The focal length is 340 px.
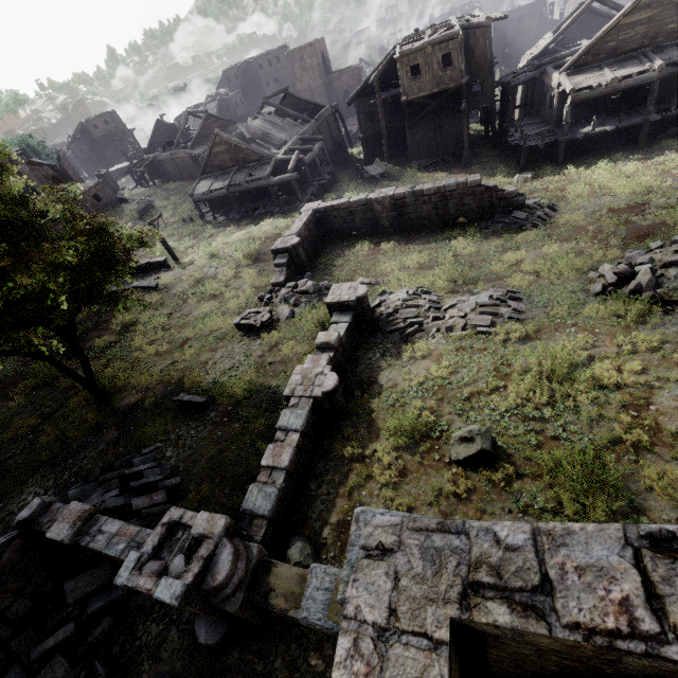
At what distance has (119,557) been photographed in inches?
268

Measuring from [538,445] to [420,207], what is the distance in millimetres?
16099

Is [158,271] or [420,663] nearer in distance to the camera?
[420,663]

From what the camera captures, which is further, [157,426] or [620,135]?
[620,135]

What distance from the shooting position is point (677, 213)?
13562mm

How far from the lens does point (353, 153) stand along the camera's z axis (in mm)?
41781

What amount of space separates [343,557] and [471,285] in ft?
38.4

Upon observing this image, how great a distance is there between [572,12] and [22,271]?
4532 centimetres

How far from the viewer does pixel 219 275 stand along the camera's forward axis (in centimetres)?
2142

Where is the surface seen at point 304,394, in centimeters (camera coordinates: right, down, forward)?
(-103, 167, 1016)

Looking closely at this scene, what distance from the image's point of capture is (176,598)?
5.06m

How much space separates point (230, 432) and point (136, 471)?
2.93 m

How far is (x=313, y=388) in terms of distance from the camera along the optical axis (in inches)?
404

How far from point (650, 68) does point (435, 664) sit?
103 ft

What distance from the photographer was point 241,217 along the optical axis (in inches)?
1240

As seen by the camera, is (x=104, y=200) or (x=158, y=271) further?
(x=104, y=200)

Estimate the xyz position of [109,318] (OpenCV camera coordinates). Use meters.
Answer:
(-13.27, -1.19, 19.61)

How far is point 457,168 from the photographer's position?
28703 mm

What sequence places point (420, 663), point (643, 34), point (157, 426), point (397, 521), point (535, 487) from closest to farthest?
point (420, 663), point (397, 521), point (535, 487), point (157, 426), point (643, 34)

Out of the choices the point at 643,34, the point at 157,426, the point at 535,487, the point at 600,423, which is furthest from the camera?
the point at 643,34

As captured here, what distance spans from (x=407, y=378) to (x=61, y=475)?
12001 mm

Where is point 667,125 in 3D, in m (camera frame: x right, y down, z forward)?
(22.68, -14.72, 23.38)

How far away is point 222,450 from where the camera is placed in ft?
36.2
